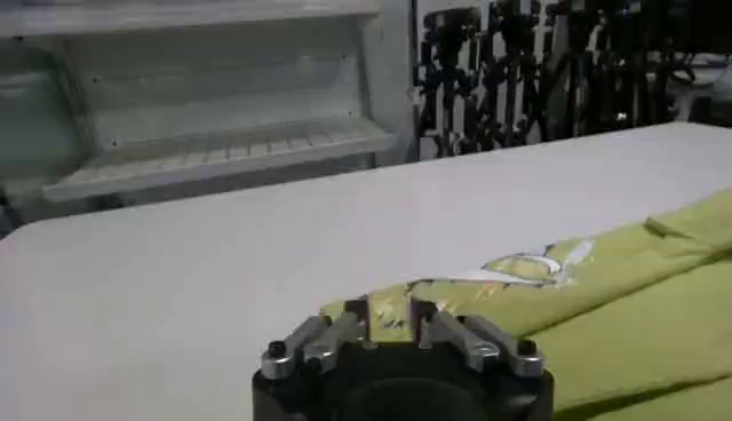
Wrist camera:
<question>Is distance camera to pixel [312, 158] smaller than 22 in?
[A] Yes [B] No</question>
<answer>B</answer>
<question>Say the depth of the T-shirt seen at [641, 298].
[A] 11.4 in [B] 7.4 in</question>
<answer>A</answer>
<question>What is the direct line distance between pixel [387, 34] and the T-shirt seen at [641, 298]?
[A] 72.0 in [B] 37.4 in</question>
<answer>B</answer>
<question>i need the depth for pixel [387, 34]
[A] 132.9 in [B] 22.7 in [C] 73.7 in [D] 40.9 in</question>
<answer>D</answer>
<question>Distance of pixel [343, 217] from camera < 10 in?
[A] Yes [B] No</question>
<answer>B</answer>
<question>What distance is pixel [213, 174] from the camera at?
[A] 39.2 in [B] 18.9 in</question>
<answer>A</answer>
